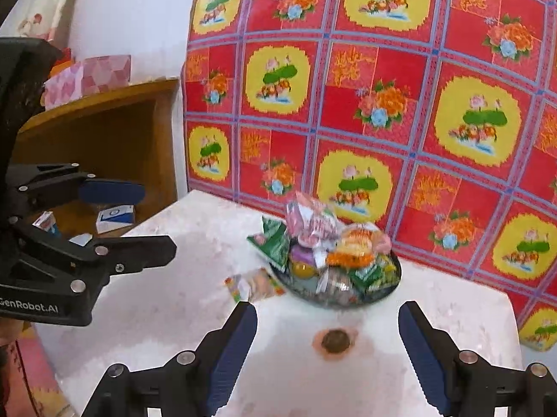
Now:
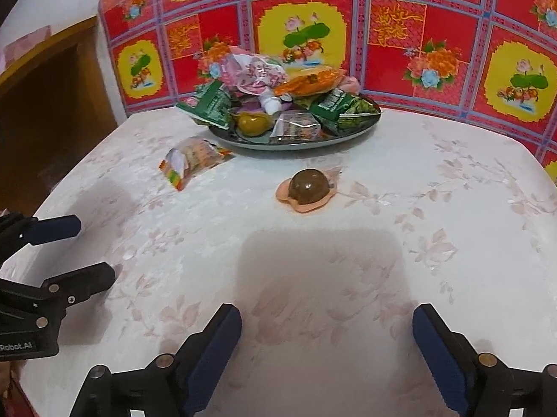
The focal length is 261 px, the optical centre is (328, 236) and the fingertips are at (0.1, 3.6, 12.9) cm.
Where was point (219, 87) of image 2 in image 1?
[283, 232]
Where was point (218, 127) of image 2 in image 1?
[277, 268]
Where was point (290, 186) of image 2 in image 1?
[323, 339]
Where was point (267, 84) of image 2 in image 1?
[320, 237]
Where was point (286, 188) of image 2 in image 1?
[319, 338]
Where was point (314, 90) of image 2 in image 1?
[354, 265]
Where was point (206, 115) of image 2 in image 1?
[269, 254]
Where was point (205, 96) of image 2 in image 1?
[272, 238]
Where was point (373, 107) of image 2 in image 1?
[395, 274]
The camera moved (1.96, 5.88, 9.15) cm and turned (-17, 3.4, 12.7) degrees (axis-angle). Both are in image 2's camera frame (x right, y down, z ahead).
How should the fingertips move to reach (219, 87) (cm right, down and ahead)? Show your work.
Match in image 1: (283, 232)
Lens distortion: too large to triangulate
Depth by eye ≈ 19.6 cm
Right of the camera ≈ -10.0 cm
Down from the camera ≈ -13.7 cm
From the fingertips = (right, down, depth) − fingertips = (-10.0, -13.7, 19.6) − (0.1, 3.6, 12.9) = (-10.1, -17.3, 6.7) cm
Between the fingers? no
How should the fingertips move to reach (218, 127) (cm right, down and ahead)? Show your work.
Match in image 1: (277, 268)
Lens distortion: too large to triangulate
Depth by eye ≈ 20.5 cm
Right of the camera ≈ -9.9 cm
Down from the camera ≈ -9.8 cm
From the fingertips = (right, down, depth) − fingertips = (-9.9, -9.8, 20.5) − (0.1, 3.6, 12.9) = (-10.0, -13.4, 7.6) cm
Between the fingers? no
